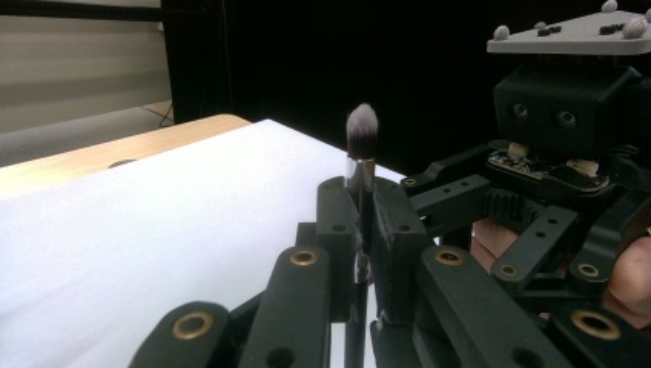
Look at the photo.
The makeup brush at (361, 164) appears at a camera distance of 90 millimeters.
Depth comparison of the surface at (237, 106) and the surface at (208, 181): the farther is the surface at (237, 106).
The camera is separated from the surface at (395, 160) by 1113 millimeters.
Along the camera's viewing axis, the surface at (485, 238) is 183 millimeters out.
